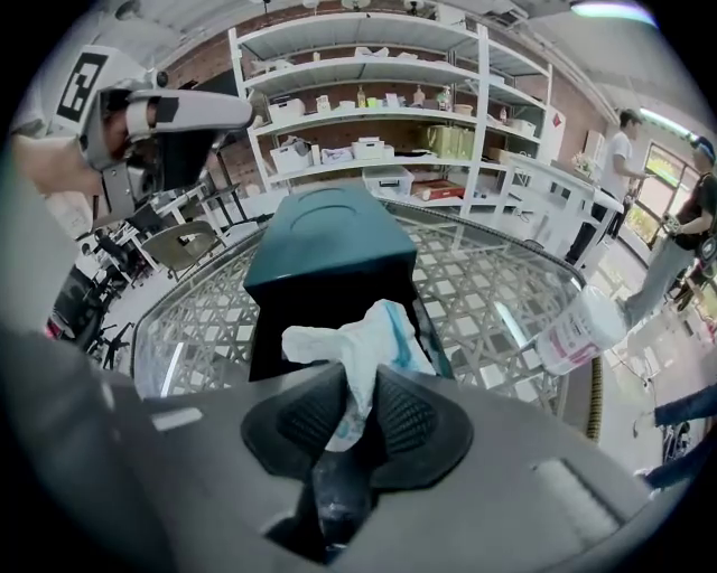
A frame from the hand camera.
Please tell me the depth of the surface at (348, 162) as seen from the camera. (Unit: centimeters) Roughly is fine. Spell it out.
one hundred twenty-four centimetres
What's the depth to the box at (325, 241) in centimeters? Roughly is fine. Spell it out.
sixteen centimetres
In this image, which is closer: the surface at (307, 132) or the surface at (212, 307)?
the surface at (212, 307)
